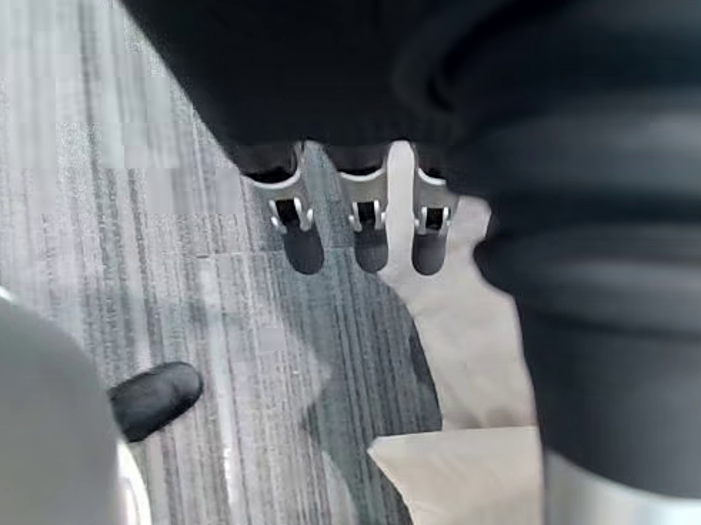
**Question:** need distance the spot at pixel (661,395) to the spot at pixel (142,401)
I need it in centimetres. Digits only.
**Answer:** 52.2

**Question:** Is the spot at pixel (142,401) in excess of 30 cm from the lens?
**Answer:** Yes.

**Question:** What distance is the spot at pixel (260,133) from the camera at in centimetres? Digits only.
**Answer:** 9.1

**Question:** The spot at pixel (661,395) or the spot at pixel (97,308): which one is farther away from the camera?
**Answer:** spot at pixel (97,308)

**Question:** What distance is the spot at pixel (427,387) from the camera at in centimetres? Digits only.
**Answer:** 58.4

